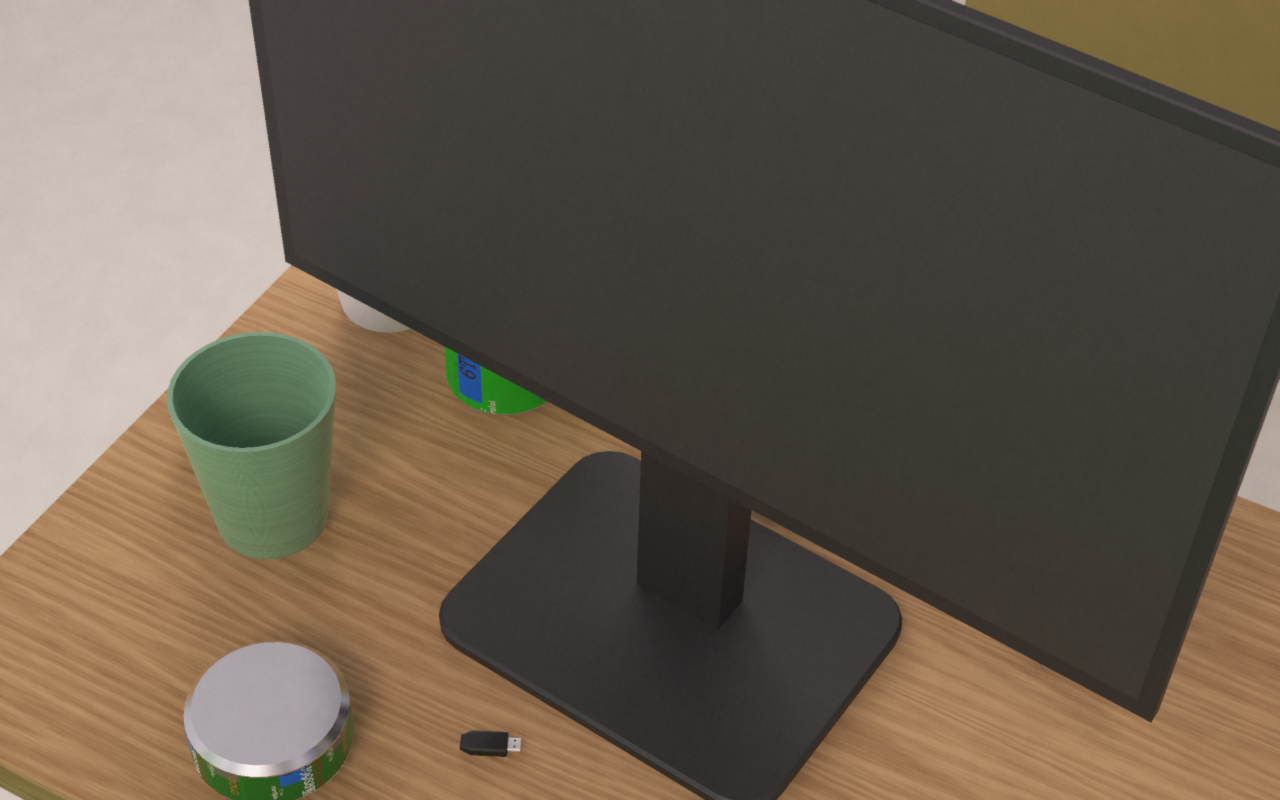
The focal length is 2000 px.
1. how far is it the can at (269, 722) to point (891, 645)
Around 0.338m.
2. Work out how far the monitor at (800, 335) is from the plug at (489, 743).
Around 0.300m.
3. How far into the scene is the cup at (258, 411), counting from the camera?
Around 1.150m.
